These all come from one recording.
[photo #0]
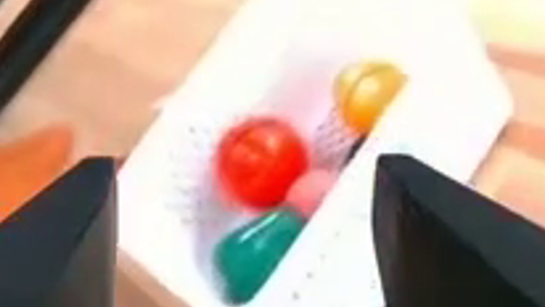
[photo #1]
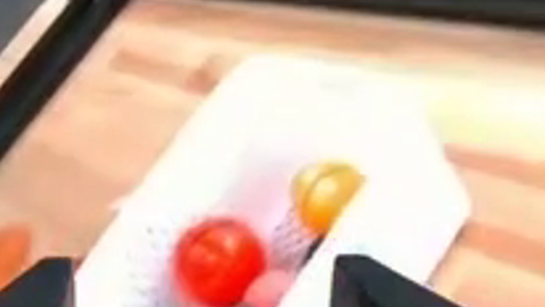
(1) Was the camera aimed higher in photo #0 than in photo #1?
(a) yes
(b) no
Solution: b
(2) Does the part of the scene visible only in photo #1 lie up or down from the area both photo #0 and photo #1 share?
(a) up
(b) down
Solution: a
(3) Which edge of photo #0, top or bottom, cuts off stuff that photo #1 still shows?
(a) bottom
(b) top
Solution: b
